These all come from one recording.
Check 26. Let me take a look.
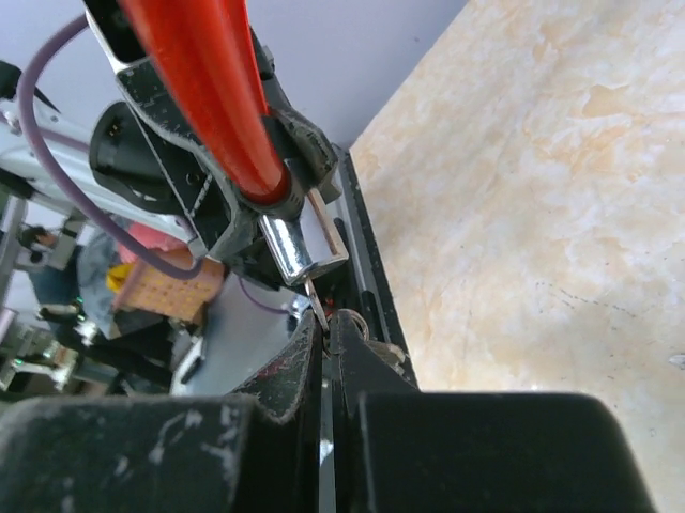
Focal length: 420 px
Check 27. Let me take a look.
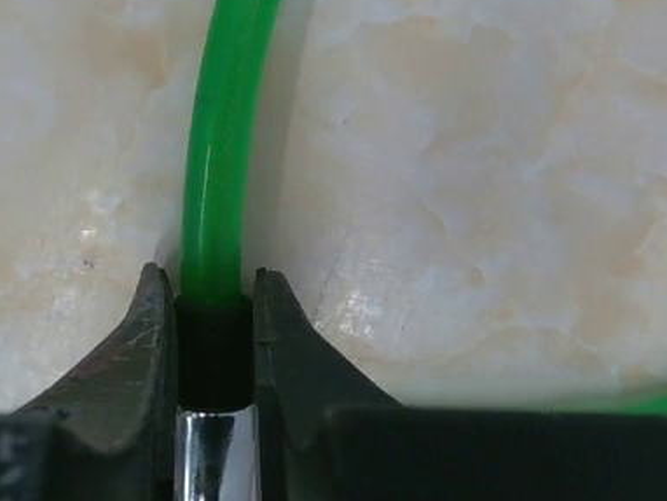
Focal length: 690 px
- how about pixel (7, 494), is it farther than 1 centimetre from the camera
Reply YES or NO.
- YES
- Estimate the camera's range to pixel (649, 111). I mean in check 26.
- 28.0 centimetres
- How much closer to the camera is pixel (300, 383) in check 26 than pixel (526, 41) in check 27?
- 6.8 centimetres
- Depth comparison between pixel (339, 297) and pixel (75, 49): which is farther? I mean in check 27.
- pixel (339, 297)
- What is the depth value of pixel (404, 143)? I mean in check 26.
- 53.6 centimetres
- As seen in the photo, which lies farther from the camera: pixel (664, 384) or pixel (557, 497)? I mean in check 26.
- pixel (664, 384)
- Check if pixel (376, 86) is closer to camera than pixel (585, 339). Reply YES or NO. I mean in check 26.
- NO
